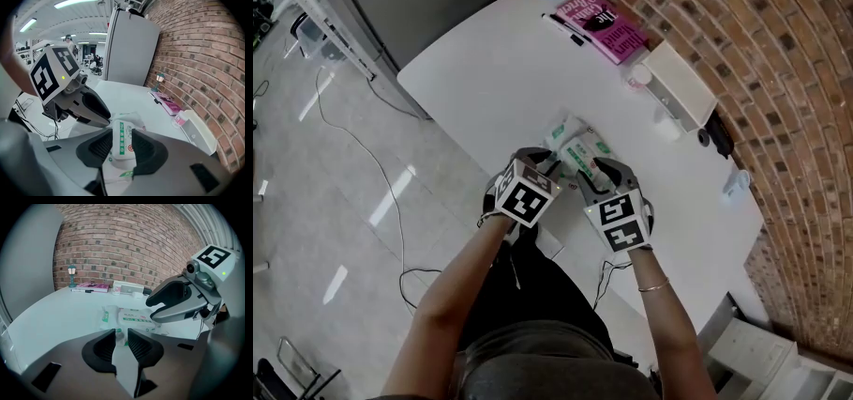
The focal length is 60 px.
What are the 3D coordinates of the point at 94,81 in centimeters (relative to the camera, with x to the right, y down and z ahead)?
(-117.7, -69.1, 235.6)

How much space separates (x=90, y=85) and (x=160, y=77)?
7.211ft

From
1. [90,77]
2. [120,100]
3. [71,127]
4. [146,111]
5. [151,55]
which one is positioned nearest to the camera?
[71,127]

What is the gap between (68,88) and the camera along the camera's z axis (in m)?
0.087

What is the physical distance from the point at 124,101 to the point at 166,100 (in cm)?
31.8

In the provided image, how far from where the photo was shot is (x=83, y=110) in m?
0.106

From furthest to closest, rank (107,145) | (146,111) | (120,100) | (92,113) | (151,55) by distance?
(151,55), (120,100), (146,111), (92,113), (107,145)

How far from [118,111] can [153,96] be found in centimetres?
31.6

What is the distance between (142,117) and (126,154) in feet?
0.573

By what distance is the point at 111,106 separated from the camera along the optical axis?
0.275 metres

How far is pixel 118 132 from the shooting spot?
0.139 metres

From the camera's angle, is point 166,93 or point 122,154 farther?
point 166,93

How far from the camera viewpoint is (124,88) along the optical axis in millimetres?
472

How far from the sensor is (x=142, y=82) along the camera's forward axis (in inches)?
31.20

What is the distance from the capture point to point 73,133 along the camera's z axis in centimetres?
14.0

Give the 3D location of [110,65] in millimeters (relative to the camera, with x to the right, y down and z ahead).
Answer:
(-135, -358, 625)

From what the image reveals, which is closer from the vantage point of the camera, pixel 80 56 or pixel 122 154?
pixel 122 154

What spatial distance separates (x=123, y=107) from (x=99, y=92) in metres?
0.180

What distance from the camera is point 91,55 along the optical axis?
12.140 feet

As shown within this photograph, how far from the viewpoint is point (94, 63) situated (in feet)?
9.847

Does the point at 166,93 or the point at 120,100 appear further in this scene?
the point at 166,93

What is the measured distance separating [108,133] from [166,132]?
247 mm

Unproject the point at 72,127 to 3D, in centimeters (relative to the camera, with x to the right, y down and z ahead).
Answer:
(-16.5, 9.8, 15.4)
